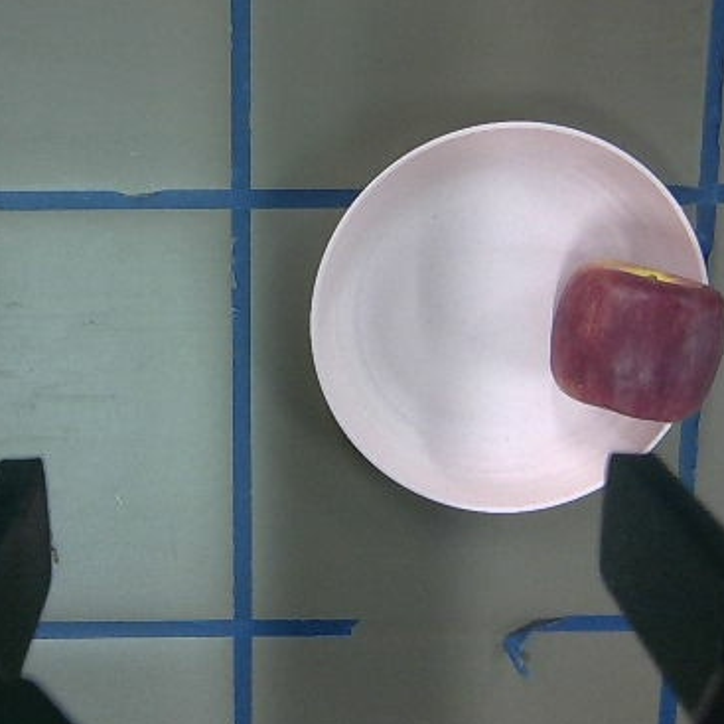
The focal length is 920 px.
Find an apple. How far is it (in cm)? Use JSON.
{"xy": [638, 330], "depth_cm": 40.6}
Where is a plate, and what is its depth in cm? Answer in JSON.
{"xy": [448, 261], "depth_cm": 46.9}
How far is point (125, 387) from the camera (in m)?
0.483
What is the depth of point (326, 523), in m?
0.495
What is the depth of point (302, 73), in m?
0.460
